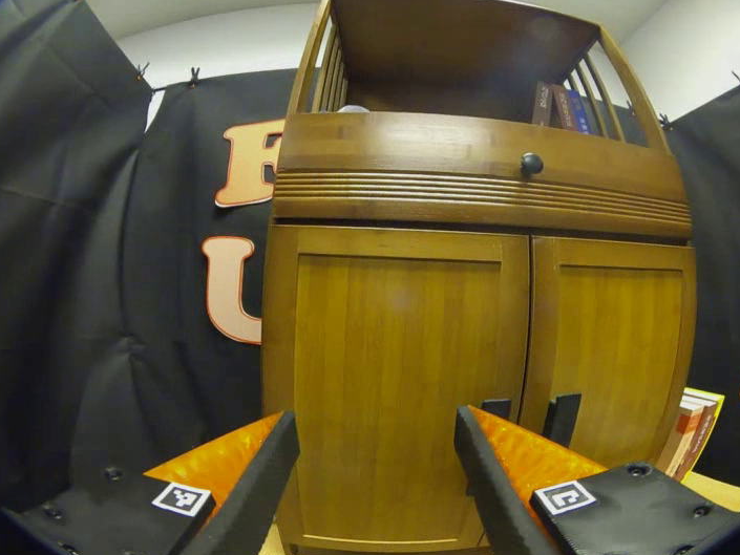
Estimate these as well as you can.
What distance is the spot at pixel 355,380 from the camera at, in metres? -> 0.338 metres
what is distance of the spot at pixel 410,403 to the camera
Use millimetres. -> 336 millimetres
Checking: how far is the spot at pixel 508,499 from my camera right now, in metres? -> 0.071 metres
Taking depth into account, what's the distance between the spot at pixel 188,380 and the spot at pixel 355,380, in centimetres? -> 81.8 centimetres
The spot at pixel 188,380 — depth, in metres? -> 0.893 metres
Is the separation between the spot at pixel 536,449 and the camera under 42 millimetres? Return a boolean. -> false
